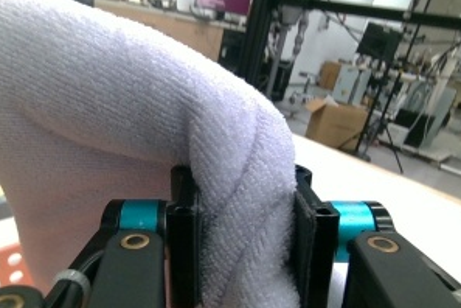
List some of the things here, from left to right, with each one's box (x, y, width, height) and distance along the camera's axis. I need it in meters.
cardboard box: [306, 98, 62, 53]; 2.926 m
cardboard box: [318, 61, 23, 29]; 4.377 m
computer monitor: [357, 22, 43, 40]; 3.320 m

